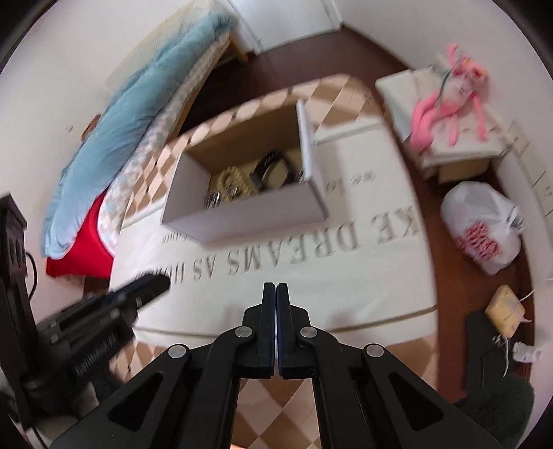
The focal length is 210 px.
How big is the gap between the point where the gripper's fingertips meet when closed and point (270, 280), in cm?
9.2

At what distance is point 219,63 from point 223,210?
94.69 inches

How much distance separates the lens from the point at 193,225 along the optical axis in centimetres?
22.7

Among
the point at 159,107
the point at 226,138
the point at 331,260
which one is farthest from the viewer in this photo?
the point at 159,107

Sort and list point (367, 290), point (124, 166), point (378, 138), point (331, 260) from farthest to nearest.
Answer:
1. point (124, 166)
2. point (378, 138)
3. point (331, 260)
4. point (367, 290)

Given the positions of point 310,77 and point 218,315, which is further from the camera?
point 310,77

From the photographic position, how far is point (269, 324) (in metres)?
0.088

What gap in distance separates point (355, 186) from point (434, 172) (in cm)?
50.2

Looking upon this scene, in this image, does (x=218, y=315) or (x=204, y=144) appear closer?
(x=218, y=315)

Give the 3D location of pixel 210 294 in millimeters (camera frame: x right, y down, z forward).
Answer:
(-79, 73, 246)

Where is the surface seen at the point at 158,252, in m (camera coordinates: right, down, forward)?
(-0.194, 0.030, 0.320)

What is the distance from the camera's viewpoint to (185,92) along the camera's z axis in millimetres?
731

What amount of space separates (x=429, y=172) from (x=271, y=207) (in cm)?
59.7

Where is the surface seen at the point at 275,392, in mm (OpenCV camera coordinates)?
(1, 158, 172)

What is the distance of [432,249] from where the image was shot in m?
0.514

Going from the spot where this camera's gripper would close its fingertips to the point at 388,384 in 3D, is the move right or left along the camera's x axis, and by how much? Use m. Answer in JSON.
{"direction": "right", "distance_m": 0.036}

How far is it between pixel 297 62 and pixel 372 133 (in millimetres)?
1552

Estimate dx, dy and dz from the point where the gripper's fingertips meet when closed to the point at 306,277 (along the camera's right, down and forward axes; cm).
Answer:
(3.0, 0.6, 7.6)

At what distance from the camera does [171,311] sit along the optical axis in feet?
0.865

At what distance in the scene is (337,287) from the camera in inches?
7.43

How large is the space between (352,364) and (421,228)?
0.544 feet

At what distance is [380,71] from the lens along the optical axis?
86.8 centimetres

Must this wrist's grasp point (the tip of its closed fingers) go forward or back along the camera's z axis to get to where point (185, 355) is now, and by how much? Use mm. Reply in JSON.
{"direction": "back", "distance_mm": 65}

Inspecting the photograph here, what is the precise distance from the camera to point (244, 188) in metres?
0.276

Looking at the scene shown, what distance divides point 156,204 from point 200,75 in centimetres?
93.4

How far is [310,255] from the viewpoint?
0.212 meters

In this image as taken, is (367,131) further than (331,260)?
Yes
